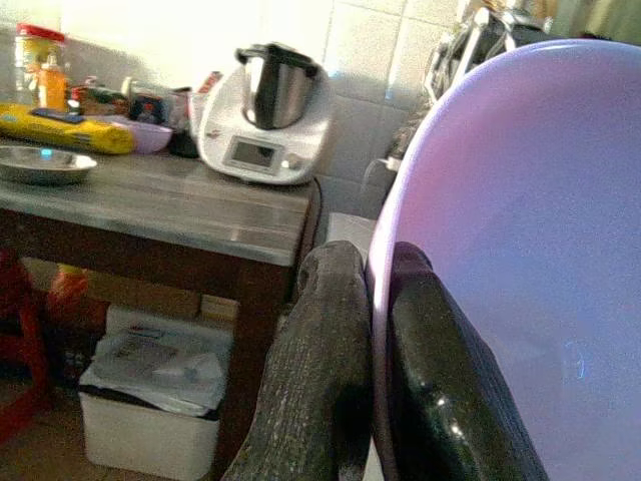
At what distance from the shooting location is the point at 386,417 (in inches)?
2.61

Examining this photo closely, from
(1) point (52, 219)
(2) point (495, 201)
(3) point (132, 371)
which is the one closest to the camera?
(2) point (495, 201)

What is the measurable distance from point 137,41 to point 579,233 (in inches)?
48.39

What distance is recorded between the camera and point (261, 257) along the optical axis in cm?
51.9

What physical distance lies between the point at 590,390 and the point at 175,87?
1.19m

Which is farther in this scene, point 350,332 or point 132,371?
point 132,371

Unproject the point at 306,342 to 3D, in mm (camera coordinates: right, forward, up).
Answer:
(-2, 62, -16)

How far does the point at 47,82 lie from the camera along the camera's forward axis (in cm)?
92.5

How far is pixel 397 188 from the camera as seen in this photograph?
0.08 meters

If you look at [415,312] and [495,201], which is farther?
[495,201]

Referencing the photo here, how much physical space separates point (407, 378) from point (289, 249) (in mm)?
485

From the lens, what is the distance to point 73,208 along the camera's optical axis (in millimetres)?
518

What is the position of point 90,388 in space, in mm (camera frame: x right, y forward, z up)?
(-488, 861, -323)

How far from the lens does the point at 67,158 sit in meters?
0.67

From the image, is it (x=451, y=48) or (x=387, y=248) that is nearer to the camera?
(x=387, y=248)

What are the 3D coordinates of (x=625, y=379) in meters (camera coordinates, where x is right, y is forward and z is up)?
(0.097, 0.129, -0.045)

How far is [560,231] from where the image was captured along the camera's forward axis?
0.424ft

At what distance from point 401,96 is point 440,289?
111.7cm

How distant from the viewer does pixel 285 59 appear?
0.84m

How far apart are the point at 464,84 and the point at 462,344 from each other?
5.4 centimetres

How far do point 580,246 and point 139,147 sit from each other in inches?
38.93

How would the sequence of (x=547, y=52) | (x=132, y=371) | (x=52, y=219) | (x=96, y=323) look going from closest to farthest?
1. (x=547, y=52)
2. (x=52, y=219)
3. (x=132, y=371)
4. (x=96, y=323)

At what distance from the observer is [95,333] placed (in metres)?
1.09
